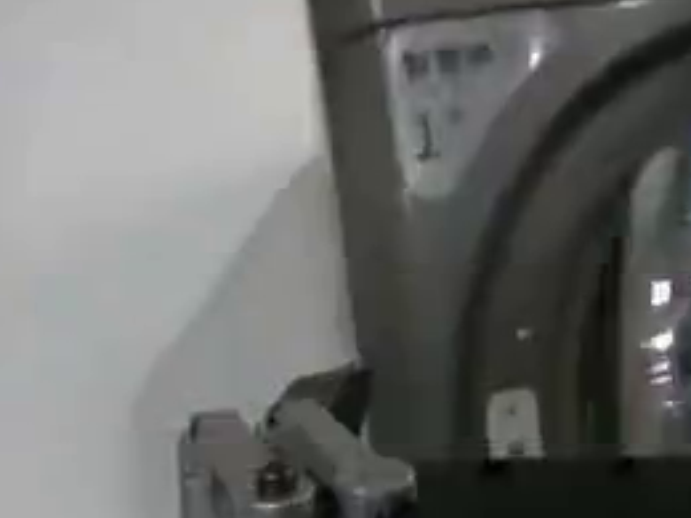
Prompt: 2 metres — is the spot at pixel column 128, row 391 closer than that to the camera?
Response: Yes

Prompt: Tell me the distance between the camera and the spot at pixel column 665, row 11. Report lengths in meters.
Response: The camera is 0.63 metres from the spot at pixel column 665, row 11.

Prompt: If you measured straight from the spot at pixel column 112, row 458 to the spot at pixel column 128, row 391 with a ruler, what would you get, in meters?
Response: It comes to 0.11 metres.

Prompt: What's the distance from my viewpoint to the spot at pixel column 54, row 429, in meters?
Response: The camera is 1.58 metres from the spot at pixel column 54, row 429.

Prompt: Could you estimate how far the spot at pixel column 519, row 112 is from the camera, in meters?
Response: Maybe 0.62 metres.

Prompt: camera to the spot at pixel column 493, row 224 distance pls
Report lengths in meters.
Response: I'd estimate 0.61 metres.

